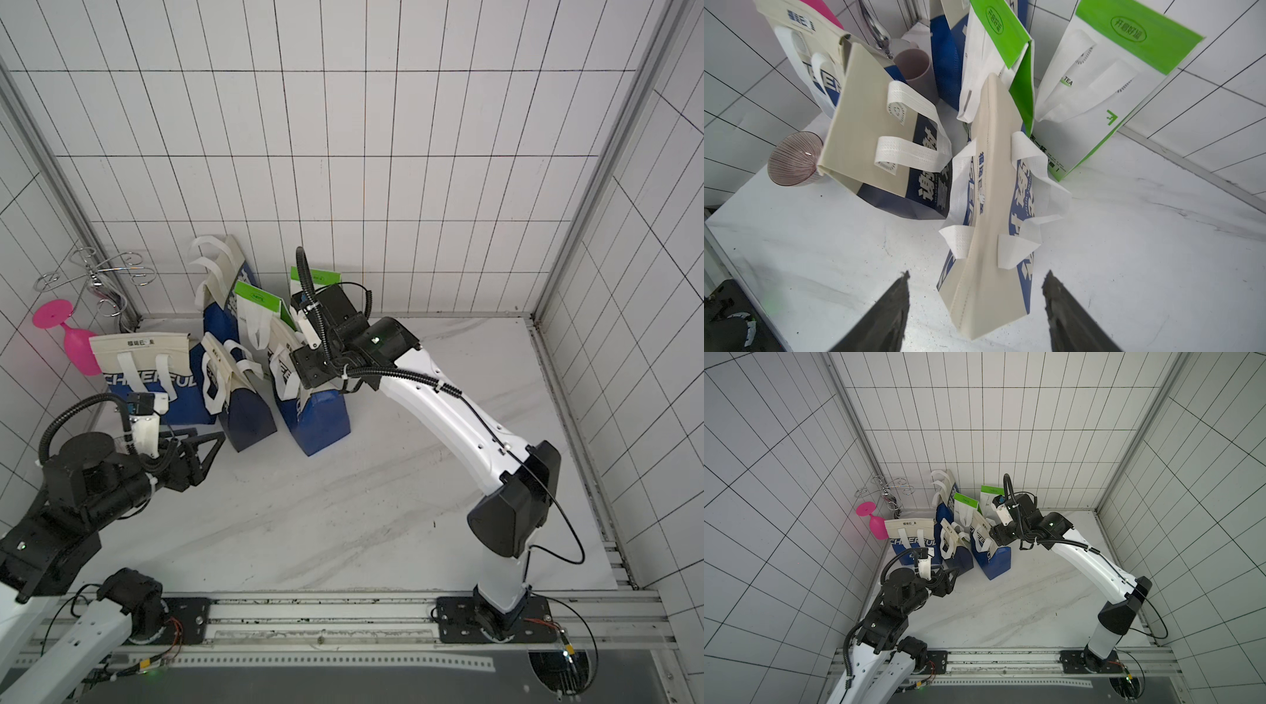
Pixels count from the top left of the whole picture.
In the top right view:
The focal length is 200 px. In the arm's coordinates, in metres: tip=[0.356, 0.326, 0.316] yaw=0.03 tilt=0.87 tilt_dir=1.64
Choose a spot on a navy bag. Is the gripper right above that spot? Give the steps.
Navy bag: pixel (874, 122)
Going straight down, the gripper lands at: (980, 282)
Gap right in the image ≈ -0.107 m
Gap up in the image ≈ 0.131 m
Image right, in the arm's axes = (cos(yaw), sin(yaw)) = (cos(0.03), sin(0.03)) = (1.000, 0.030)
Image up, in the arm's axes = (-sin(yaw), cos(yaw)) = (-0.030, 1.000)
Move = gap right · image right + gap up · image up = -0.107 · (1.000, 0.030) + 0.131 · (-0.030, 1.000) = (-0.111, 0.128) m
Target = tip + move = (0.356, 0.326) + (-0.111, 0.128) = (0.245, 0.454) m
Length of the move = √((-0.111)² + 0.128²) = 0.169 m
Lined up (within 0.02 m)? 0.169 ≥ 0.02, so no
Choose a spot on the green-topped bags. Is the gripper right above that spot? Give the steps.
Green-topped bags: pixel (1099, 76)
Going straight down, the gripper lands at: (980, 282)
Gap right in the image ≈ 0.138 m
Gap up in the image ≈ 0.202 m
Image right, in the arm's axes = (cos(yaw), sin(yaw)) = (cos(0.03), sin(0.03)) = (1.000, 0.030)
Image up, in the arm's axes = (-sin(yaw), cos(yaw)) = (-0.030, 1.000)
Move = gap right · image right + gap up · image up = 0.138 · (1.000, 0.030) + 0.202 · (-0.030, 1.000) = (0.132, 0.206) m
Target = tip + move = (0.356, 0.326) + (0.132, 0.206) = (0.488, 0.532) m
Length of the move = √(0.132² + 0.206²) = 0.245 m
Lined up (within 0.02 m)? 0.245 ≥ 0.02, so no
